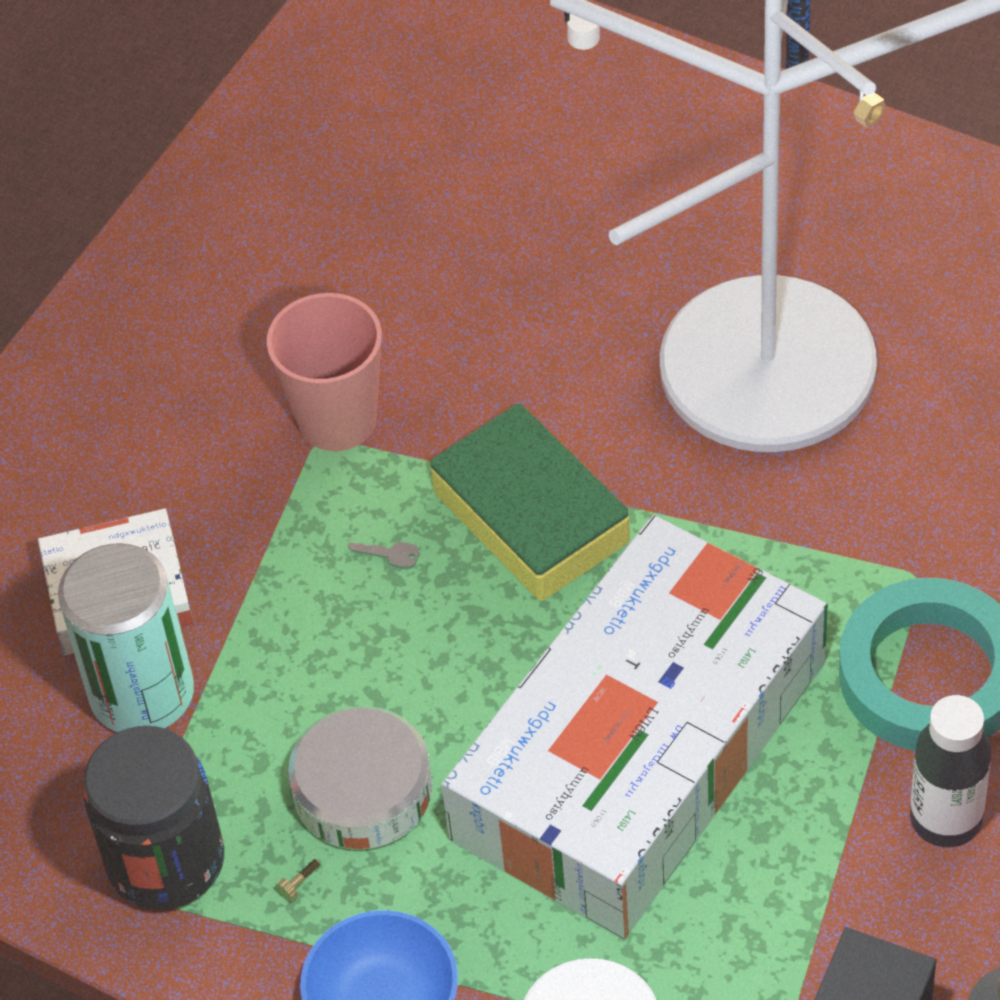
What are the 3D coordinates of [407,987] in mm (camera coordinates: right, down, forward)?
(-54, 285, 1851)

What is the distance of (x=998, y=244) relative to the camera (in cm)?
216.1

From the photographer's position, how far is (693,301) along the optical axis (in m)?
2.130

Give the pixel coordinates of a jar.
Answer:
(153, 817)

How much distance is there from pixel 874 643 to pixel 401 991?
0.369 metres

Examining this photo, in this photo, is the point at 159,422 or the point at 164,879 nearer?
the point at 164,879

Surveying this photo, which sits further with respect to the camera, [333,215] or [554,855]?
[333,215]

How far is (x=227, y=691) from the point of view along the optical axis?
198.4cm

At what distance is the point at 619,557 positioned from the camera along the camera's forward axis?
1944mm

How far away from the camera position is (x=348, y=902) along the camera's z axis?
1891 mm

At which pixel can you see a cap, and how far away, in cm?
(582, 33), 194.0 cm

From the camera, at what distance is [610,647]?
1905 millimetres

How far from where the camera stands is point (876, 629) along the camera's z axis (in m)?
1.954

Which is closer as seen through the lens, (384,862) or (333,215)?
(384,862)

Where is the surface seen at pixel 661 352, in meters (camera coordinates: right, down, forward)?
(0.107, -0.098, 2.108)

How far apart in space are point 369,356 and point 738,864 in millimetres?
405

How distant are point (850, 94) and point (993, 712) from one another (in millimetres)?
538

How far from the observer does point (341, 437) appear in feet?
6.805

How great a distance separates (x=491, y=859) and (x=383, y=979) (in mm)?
99
